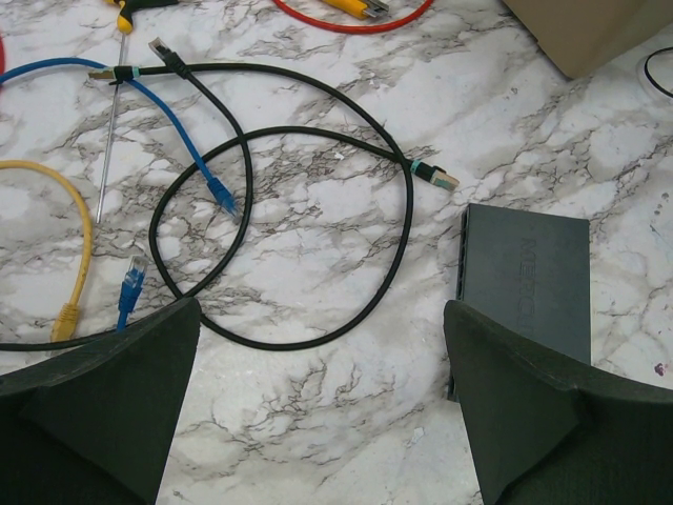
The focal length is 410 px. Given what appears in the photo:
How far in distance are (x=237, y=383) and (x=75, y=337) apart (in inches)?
5.29

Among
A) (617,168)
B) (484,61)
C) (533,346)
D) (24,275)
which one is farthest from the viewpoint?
(484,61)

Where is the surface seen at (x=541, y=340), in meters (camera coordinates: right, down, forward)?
(0.152, 0.063, 0.310)

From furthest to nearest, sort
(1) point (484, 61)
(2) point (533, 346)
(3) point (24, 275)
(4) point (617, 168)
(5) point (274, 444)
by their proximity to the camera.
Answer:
1. (1) point (484, 61)
2. (4) point (617, 168)
3. (3) point (24, 275)
4. (5) point (274, 444)
5. (2) point (533, 346)

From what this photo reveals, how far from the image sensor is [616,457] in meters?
0.059

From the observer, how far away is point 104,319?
13.32 inches

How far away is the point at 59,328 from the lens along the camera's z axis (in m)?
0.322

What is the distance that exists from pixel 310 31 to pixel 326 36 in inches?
0.69

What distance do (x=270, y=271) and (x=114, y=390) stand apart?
0.258 meters

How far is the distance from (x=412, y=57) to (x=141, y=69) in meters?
0.261

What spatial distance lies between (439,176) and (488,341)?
0.903 feet

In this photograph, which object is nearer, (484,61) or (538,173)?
(538,173)

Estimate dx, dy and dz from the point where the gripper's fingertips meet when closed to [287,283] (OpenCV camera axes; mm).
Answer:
(-37, 3, 198)

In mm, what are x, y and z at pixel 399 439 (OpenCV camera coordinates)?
(45, 139, 315)

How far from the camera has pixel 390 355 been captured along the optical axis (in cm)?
33.2

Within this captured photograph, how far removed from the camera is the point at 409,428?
317 mm

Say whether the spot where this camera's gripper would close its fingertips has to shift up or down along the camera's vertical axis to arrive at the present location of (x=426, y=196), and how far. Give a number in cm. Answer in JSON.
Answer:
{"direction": "up", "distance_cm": 7.4}

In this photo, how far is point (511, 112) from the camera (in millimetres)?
392

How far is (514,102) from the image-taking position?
39.5 cm

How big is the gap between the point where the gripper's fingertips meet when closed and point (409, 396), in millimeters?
205

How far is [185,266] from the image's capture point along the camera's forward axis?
1.150ft

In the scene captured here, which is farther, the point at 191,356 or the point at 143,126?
the point at 143,126

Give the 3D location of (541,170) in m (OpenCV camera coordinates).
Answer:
(0.184, -0.079, 0.375)

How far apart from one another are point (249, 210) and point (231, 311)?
0.088m

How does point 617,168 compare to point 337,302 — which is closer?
point 337,302

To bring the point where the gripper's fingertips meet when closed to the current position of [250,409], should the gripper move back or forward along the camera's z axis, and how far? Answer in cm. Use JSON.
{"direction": "forward", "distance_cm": 17.1}

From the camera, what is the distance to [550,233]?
0.333 meters
